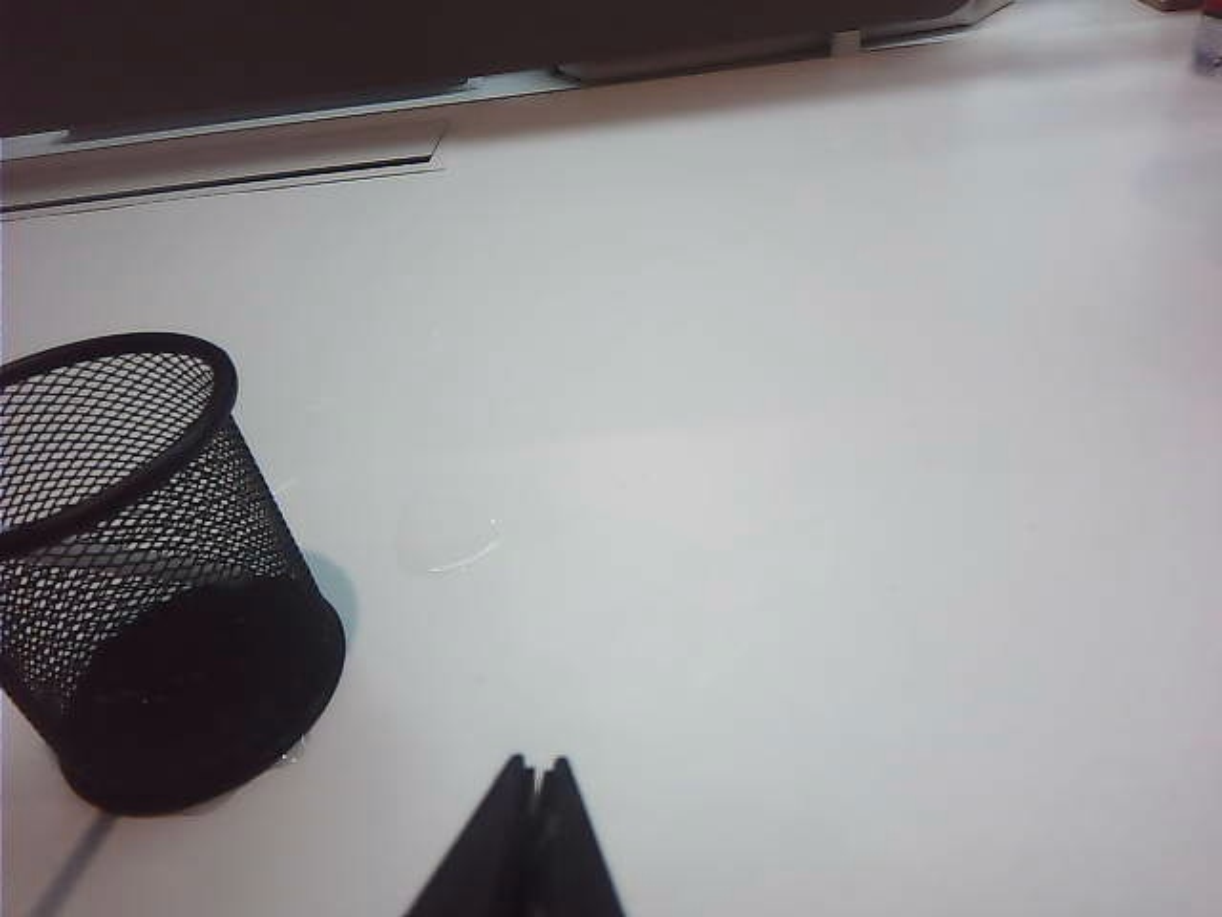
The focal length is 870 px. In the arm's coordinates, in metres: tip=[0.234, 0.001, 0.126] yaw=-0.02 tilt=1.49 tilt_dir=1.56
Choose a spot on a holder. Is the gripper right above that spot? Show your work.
Holder: pixel (144, 575)
Spot straight below the gripper: below the image
Error right in the image: about -0.112 m
Error up in the image: about 0.094 m
Image right, in the arm's axes = (cos(yaw), sin(yaw)) = (cos(-0.02), sin(-0.02)) = (1.000, -0.020)
Image up, in the arm's axes = (-sin(yaw), cos(yaw)) = (0.020, 1.000)
Move = error right * image right + error up * image up = -0.112 * (1.000, -0.020) + 0.094 * (0.020, 1.000) = (-0.110, 0.096) m
Goal = tip + move = (0.234, 0.001) + (-0.110, 0.096) = (0.124, 0.097) m
Length of the move = sqrt((-0.110)^2 + 0.096^2) = 0.146 m
Lined up (within 0.02 m)? 0.146 >= 0.02, so no
